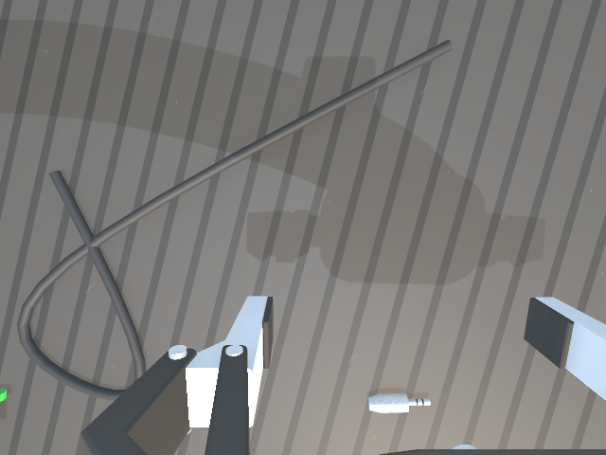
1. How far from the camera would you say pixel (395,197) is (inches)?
8.1 in.
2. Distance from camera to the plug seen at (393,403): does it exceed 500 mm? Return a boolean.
False
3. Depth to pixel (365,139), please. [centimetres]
20.4 cm.
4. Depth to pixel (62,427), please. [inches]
8.5 in.
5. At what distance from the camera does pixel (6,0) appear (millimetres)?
207 mm.
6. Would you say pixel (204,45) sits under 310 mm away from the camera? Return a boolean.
True
